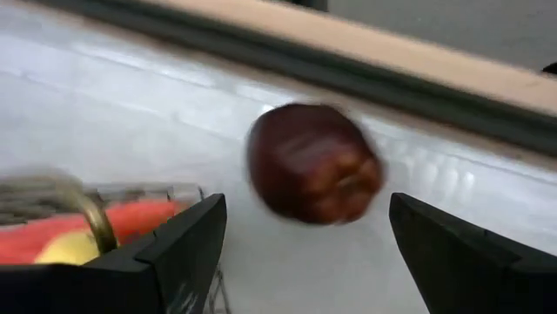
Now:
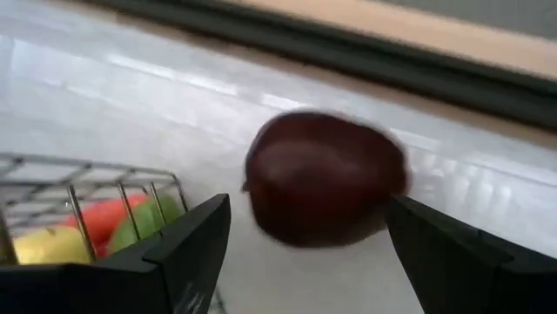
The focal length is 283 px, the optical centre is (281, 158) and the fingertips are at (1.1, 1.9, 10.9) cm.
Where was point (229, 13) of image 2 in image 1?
[193, 25]
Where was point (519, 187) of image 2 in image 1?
[481, 174]
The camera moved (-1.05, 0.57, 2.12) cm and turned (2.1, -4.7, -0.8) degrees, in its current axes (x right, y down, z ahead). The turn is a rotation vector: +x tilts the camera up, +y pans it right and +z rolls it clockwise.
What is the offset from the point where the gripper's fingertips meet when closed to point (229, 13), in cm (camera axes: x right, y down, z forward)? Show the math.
Match in image 1: (193, 25)
Lens distortion: small
Corrected for the turn = (193, 25) rotated by (-2.1, 4.7, 0.8) degrees = (221, 39)
Shift in y = 39 − 13 = 26 px
Pixels from centre = 39 − 158 = -119 px
Depth = (focal length × move down − pixels from centre × move ahead) ÷ shift = (283 × 0.57 − (-119) × 2.12) ÷ 26 = (161.31 − (-252.28)) ÷ 26 = 413.59 ÷ 26 = 15.9 cm
Right of the camera = (x − centre x) × depth ÷ focal length = (229 − 281) × 15.9 ÷ 283 = -2.9 cm
Down from the camera = (y − centre y) × depth ÷ focal length = (13 − 158) × 15.9 ÷ 283 = -8.1 cm
Offset = (right, down, depth) − fingertips = (-2.9, -8.1, 15.9) − (1.1, 1.9, 10.9) = (-4.0, -10.0, 5.0) cm
Between the fingers? no
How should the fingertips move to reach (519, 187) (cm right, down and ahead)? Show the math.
Match in image 1: (481, 174)
Lens distortion: small
Corrected for the turn = (481, 174) rotated by (-2.1, 4.7, 0.8) degrees = (518, 189)
Shift in y = 189 − 187 = 2 px, too small to triangulate
Depth ≈ 14.7 cm
Right of the camera ≈ 12.5 cm
Down from the camera ≈ 1.6 cm
Offset = (right, down, depth) − fingertips = (12.5, 1.6, 14.7) − (1.1, 1.9, 10.9) = (11.4, -0.3, 3.8) cm
Between the fingers? no
